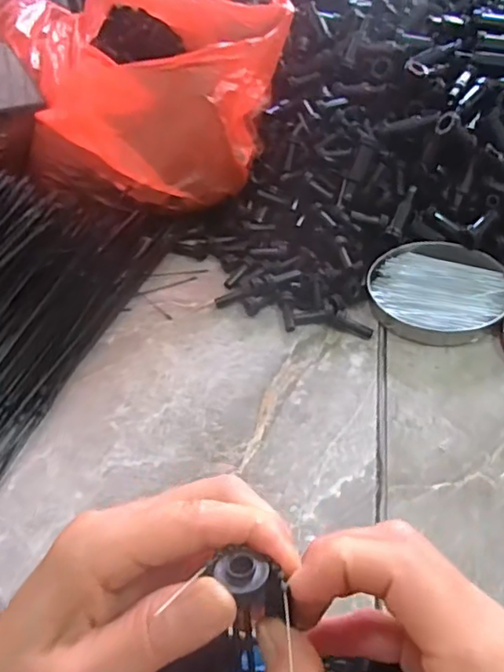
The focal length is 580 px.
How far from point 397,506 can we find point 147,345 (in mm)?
268

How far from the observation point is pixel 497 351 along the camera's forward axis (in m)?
0.511

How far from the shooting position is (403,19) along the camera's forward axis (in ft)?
2.135

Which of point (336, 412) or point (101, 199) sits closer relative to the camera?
point (336, 412)

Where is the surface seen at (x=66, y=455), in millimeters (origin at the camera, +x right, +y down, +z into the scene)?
(-151, 99, 494)

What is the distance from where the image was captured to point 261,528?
0.207 m

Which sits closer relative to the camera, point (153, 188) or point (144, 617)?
point (144, 617)

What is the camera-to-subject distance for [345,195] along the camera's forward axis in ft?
1.926

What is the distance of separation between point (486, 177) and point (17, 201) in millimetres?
460

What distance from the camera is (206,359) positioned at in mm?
540

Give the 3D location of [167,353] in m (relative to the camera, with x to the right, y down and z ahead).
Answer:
(-0.077, 0.017, 0.548)

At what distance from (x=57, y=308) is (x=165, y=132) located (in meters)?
0.198

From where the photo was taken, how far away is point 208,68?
54.9 centimetres

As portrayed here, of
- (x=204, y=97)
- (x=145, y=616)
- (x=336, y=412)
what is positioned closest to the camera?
(x=145, y=616)

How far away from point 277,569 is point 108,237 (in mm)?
463

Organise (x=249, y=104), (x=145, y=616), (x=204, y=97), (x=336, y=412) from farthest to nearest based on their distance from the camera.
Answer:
(x=249, y=104) > (x=204, y=97) > (x=336, y=412) > (x=145, y=616)

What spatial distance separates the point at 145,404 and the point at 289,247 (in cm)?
21.1

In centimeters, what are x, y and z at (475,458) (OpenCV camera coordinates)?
(18.2, 10.0, 45.7)

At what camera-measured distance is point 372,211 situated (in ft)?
1.918

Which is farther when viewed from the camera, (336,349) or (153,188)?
(153,188)

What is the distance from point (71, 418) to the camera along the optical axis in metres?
0.512

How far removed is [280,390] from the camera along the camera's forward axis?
1.676 ft

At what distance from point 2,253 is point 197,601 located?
1.452 ft
